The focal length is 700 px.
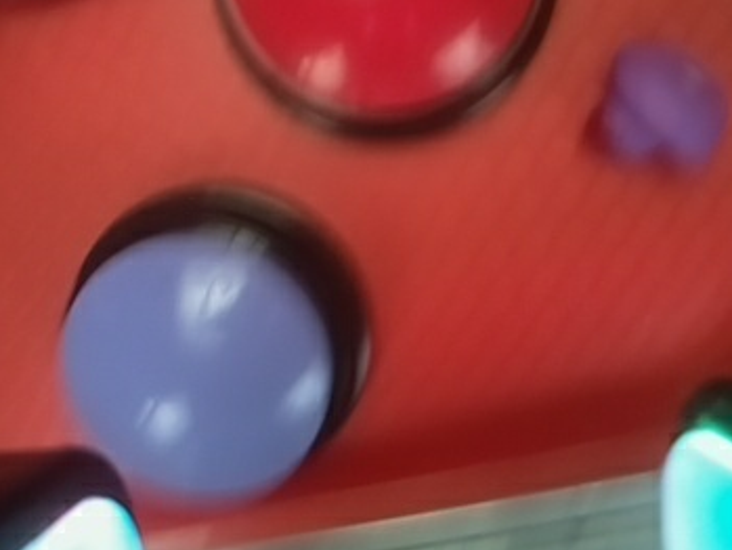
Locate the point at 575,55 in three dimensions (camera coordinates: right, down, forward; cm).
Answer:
(5.9, -6.2, 19.0)

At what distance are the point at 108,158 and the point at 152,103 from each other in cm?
2.1

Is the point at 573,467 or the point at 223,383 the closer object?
the point at 223,383

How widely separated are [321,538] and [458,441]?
5.3 cm

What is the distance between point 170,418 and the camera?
178 mm

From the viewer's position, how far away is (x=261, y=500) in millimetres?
224

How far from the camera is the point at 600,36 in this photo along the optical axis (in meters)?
0.188

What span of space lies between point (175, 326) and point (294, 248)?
0.122 feet

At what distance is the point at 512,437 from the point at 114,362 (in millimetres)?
120

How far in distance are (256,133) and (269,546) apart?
129 mm

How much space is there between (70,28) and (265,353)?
0.112 m

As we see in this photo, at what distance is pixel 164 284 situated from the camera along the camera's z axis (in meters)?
0.175

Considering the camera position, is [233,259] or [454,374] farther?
[454,374]

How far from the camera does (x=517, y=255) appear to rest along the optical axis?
205mm

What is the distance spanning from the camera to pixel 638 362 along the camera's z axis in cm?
21.0

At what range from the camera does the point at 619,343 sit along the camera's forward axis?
0.209 meters

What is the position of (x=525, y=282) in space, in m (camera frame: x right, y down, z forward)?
(0.048, 0.002, 0.206)

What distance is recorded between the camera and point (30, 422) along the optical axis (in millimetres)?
224

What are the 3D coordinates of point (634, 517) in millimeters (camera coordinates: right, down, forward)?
(85, 77, 217)

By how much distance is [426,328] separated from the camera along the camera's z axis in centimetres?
21.0
